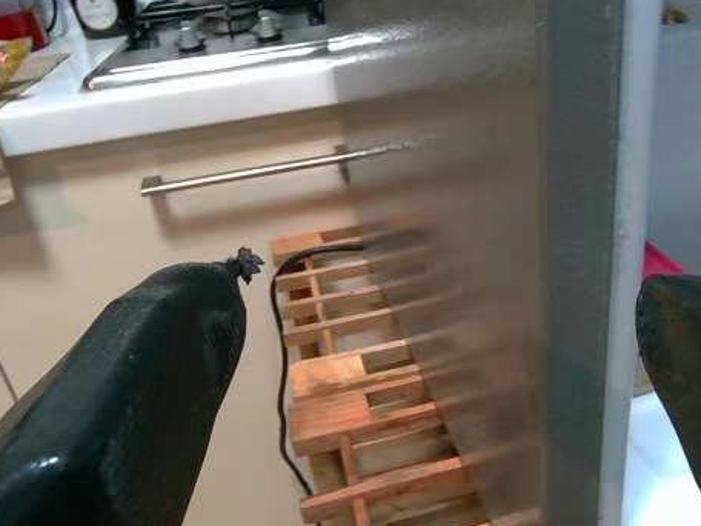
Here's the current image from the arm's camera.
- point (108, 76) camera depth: 59.2 cm.
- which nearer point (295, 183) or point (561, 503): Point (561, 503).
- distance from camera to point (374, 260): 55.6 cm.
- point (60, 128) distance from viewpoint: 54.8 cm.
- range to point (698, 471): 8.3 cm.
